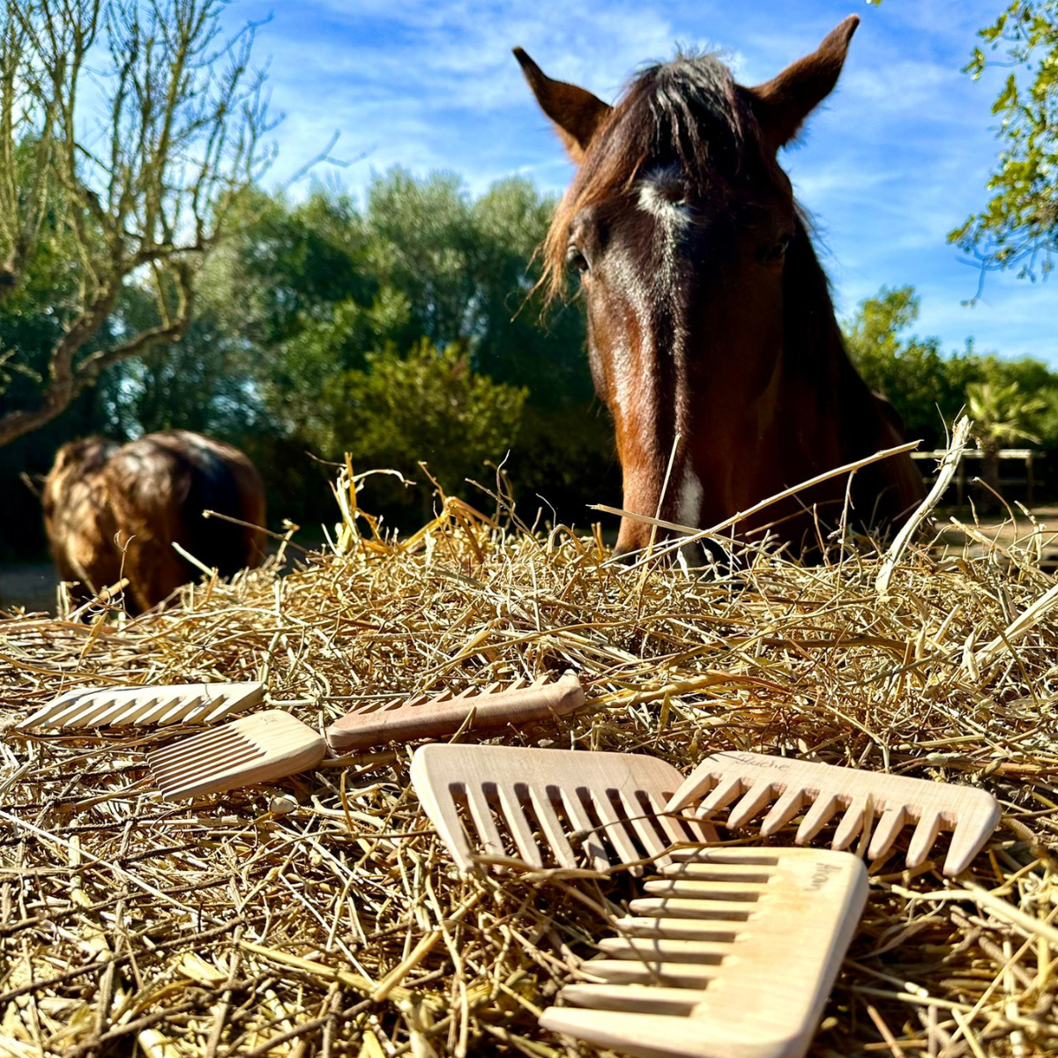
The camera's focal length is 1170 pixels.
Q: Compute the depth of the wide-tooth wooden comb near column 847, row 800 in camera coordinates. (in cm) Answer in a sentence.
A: In this image, the depth of the wide-tooth wooden comb near column 847, row 800 is roughly 37.6 centimetres.
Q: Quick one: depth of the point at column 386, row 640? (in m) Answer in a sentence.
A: The point at column 386, row 640 has a depth from the camera of 0.485 metres.
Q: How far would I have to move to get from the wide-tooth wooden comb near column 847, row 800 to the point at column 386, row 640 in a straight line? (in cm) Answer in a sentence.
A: Going straight from the wide-tooth wooden comb near column 847, row 800 to the point at column 386, row 640 covers 19.9 centimetres.
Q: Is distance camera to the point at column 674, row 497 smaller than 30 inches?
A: yes
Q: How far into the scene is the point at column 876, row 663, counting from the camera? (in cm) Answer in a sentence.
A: The point at column 876, row 663 sits 44.3 centimetres from the camera.
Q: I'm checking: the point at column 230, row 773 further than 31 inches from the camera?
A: no
